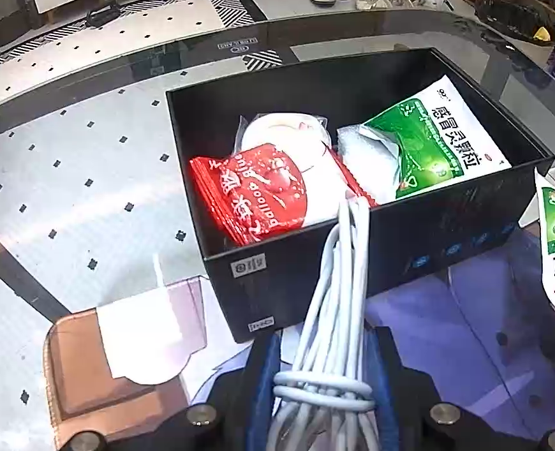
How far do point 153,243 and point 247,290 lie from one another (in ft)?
0.435

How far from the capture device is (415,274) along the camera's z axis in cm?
20.1

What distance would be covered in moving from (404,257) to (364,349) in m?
0.078

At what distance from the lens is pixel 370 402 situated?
0.096 metres

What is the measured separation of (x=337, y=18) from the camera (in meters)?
0.413

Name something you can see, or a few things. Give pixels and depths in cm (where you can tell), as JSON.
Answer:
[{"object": "red packet", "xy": [251, 191], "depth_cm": 16.1}, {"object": "glass table", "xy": [72, 171]}, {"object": "black box", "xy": [392, 254], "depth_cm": 17.2}, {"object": "coiled white cable", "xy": [327, 389]}]

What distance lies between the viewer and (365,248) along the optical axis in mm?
127

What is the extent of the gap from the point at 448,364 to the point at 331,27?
1.260 ft

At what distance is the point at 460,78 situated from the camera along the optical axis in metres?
0.211

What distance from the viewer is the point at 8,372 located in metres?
0.197

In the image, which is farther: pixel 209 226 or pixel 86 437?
pixel 209 226

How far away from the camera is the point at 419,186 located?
0.195 metres

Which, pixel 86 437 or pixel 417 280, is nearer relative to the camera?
pixel 86 437

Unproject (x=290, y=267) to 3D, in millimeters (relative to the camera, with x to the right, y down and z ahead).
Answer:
(5, 16, 150)

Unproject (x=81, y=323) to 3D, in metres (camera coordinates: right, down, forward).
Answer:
(-0.112, 0.053, 0.196)

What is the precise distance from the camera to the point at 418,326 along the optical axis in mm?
190

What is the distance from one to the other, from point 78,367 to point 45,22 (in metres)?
1.931

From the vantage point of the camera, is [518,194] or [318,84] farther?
[318,84]
